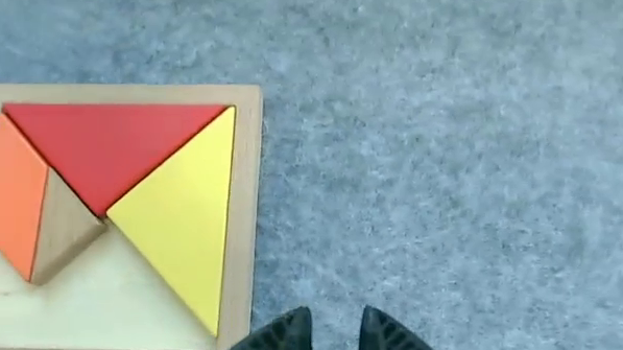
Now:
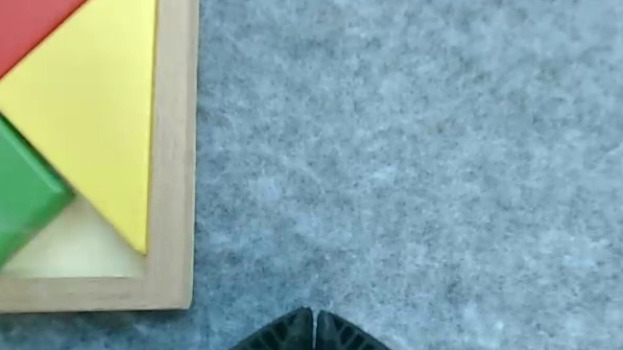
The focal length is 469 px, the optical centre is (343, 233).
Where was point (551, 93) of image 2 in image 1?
[516, 226]
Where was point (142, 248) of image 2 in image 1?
[214, 331]
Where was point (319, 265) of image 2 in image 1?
[342, 349]
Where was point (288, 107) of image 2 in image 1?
[323, 227]
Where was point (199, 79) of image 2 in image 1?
[259, 201]
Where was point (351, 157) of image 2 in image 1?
[368, 268]
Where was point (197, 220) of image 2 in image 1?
[253, 310]
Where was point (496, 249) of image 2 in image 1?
[472, 342]
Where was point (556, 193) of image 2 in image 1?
[518, 302]
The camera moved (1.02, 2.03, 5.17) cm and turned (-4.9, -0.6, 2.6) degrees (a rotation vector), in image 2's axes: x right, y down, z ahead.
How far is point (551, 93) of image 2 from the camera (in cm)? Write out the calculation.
Same point in image 1: (516, 226)
Lens distortion: small
With the camera's turn undone = (516, 226) rotated by (4.9, 0.6, -2.6) degrees = (521, 178)
Parallax in y = 178 - 93 = 85 px
Pixels from centre = 178 - 233 = -55 px
Depth = (focal length * move down - pixels from centre * move ahead) / parallax = (469 * 2.03 - (-55) * 5.17) / 85 = (952.07 - (-284.35)) / 85 = 1236.42 / 85 = 14.5 cm
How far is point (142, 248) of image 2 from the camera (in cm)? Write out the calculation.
Same point in image 1: (214, 331)
Lens distortion: small
With the camera's turn undone = (214, 331) rotated by (4.9, 0.6, -2.6) degrees = (225, 295)
Parallax in x = 225 - 142 = 83 px
Pixels from centre = 225 - 343 = -118 px
Depth = (focal length * move right - pixels from centre * move ahead) / parallax = (469 * 1.02 - (-118) * 5.17) / 83 = (478.38 - (-610.06)) / 83 = 1088.44 / 83 = 13.1 cm
